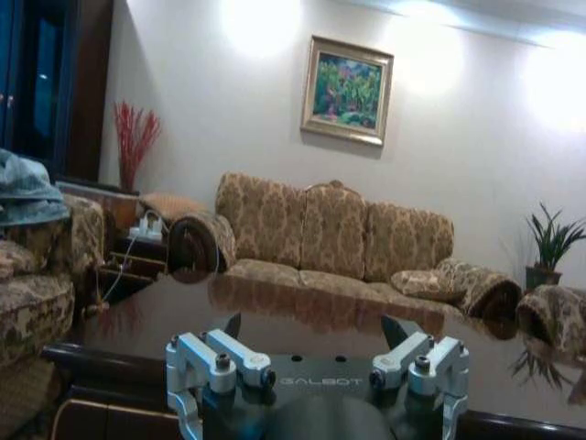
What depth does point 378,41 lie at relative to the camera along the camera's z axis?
2819 millimetres

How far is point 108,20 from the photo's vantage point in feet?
8.66

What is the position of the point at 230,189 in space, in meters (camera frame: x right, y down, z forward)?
(-0.551, -0.202, 2.474)

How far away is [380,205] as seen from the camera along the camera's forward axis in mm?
2580

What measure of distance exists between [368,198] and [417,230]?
522mm

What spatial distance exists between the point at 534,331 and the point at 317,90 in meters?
2.15

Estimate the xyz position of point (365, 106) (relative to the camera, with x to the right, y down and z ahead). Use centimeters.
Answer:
(66.0, -81.8, 281.9)

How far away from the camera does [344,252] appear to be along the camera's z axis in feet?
8.12

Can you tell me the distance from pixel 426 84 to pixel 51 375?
3146mm

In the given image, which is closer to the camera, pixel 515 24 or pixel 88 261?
pixel 88 261

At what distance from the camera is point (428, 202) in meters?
2.86

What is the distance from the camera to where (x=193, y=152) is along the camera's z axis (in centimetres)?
275.8

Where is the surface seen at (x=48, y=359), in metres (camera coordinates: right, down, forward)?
(-0.535, 0.225, 0.637)

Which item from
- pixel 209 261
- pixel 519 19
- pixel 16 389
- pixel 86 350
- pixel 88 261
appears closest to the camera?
pixel 86 350

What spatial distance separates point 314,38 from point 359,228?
1.39m

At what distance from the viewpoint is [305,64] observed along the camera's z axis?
2.80 metres

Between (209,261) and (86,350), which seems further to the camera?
(209,261)

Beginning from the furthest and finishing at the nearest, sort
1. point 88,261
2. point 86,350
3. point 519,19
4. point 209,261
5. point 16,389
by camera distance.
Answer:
point 519,19 → point 209,261 → point 88,261 → point 16,389 → point 86,350

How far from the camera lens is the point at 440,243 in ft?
8.28

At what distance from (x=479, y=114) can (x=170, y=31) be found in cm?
299.7

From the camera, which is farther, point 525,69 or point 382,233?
point 525,69

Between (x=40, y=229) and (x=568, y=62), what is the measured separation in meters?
4.27

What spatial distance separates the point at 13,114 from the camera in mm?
2300
